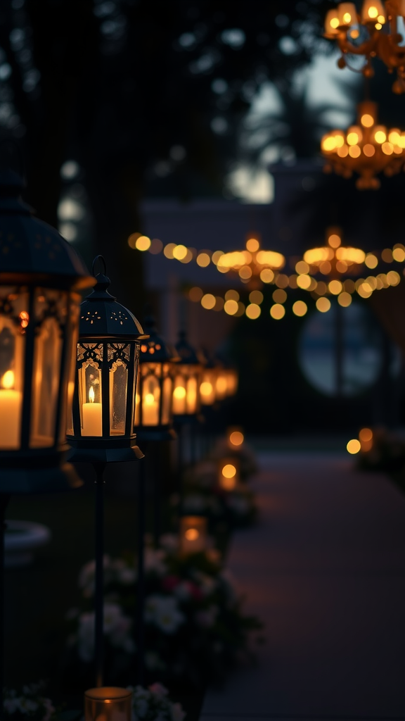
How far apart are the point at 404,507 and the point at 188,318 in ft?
31.7

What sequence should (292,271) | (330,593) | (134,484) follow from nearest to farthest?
(330,593)
(134,484)
(292,271)

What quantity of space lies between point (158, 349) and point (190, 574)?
6.22ft

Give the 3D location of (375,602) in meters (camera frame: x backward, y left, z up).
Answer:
(-7.62, -1.32, -1.84)

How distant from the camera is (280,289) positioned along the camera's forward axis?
916 inches

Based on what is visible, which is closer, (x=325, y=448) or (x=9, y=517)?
(x=9, y=517)

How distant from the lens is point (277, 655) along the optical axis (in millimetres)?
6234

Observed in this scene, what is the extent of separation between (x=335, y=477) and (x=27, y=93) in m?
8.39

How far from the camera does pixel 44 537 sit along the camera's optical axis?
935 centimetres

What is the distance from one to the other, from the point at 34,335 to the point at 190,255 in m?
15.5

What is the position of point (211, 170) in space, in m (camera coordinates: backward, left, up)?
(-13.87, -0.12, 2.63)

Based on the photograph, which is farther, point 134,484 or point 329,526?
point 134,484

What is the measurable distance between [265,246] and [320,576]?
414 inches

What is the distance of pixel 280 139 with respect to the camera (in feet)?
101

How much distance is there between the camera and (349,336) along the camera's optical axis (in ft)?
121

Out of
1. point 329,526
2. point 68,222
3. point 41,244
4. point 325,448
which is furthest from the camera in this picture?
point 68,222

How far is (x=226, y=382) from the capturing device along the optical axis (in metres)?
14.9

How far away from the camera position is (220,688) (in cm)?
564

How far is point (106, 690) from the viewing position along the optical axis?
399 centimetres

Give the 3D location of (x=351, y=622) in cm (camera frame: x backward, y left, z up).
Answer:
(-699, -104, -183)

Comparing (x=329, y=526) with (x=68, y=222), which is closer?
(x=329, y=526)

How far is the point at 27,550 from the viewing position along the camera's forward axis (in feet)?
31.7

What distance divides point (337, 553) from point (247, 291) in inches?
577
